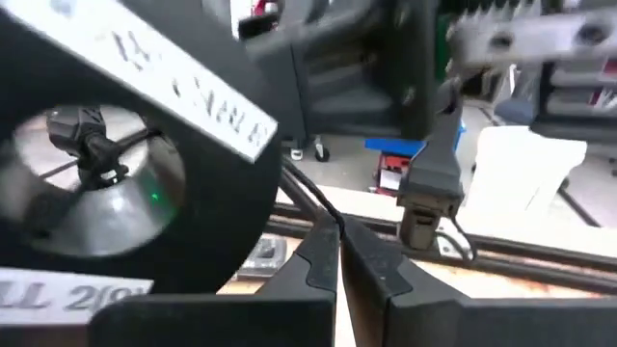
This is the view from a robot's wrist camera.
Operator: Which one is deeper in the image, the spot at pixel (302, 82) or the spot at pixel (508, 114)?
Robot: The spot at pixel (508, 114)
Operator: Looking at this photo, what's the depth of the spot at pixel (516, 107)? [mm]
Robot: About 2211 millimetres
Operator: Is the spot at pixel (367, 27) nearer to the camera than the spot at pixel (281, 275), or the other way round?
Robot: The spot at pixel (281, 275)
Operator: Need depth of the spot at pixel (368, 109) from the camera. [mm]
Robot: About 90 millimetres
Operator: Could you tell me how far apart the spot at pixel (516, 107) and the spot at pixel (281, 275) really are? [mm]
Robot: About 2656 millimetres
